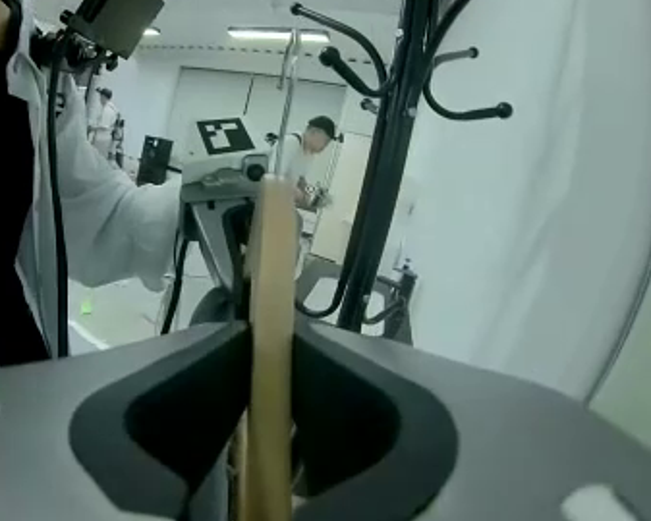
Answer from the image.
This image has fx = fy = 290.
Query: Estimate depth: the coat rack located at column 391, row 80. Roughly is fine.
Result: roughly 12 in
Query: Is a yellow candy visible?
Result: no
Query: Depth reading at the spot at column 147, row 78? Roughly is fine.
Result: roughly 170 in
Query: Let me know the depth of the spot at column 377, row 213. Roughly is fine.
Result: roughly 15 in
